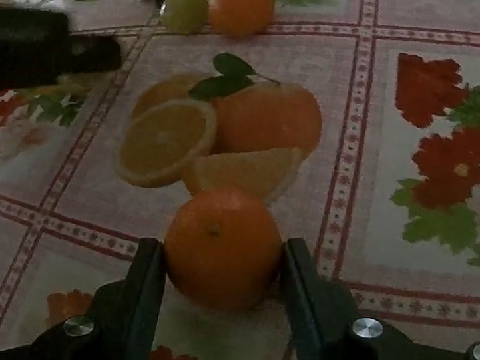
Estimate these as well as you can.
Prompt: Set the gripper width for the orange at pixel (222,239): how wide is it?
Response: approximately 3.2 centimetres

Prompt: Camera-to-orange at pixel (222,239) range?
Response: approximately 10.4 centimetres

